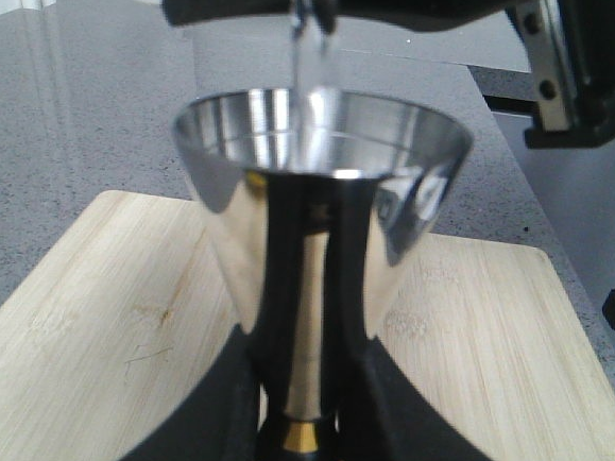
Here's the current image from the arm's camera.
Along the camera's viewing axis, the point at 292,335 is 8 cm out.
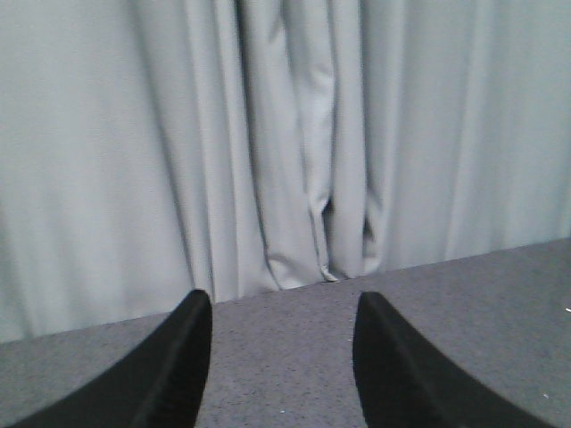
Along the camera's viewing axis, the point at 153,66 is 50 cm out.
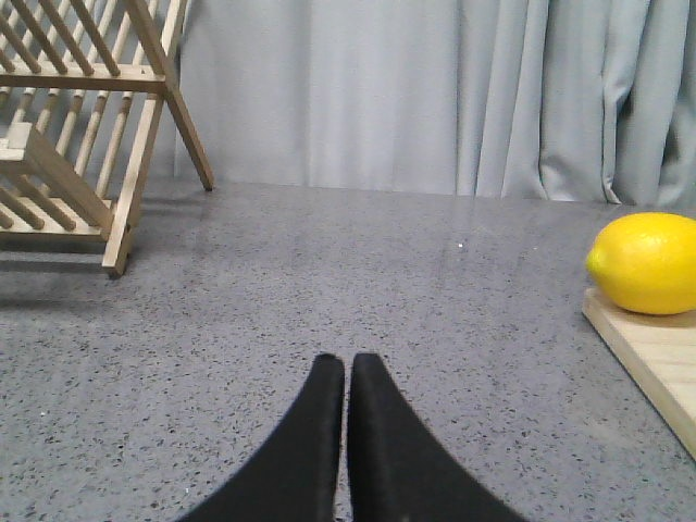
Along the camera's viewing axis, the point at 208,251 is 48 cm out.
